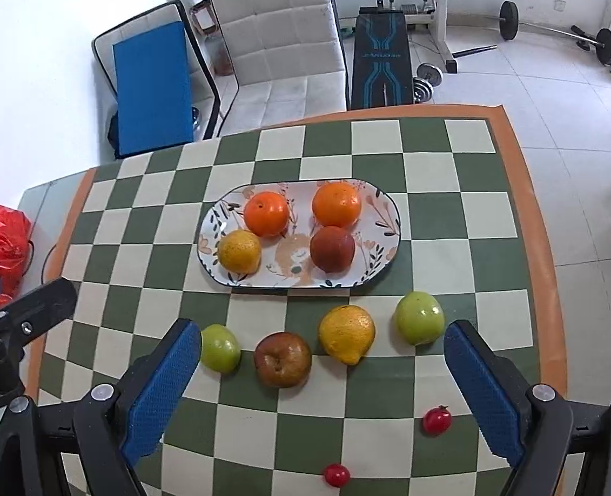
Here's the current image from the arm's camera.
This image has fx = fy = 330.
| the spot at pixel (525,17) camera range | 156 centimetres |
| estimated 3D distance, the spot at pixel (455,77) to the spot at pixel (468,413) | 178 centimetres |
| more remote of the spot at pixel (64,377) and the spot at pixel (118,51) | the spot at pixel (118,51) |
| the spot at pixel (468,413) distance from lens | 32 centimetres |
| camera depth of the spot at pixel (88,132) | 98 centimetres |
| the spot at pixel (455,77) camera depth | 153 centimetres |
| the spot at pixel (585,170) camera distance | 114 centimetres |
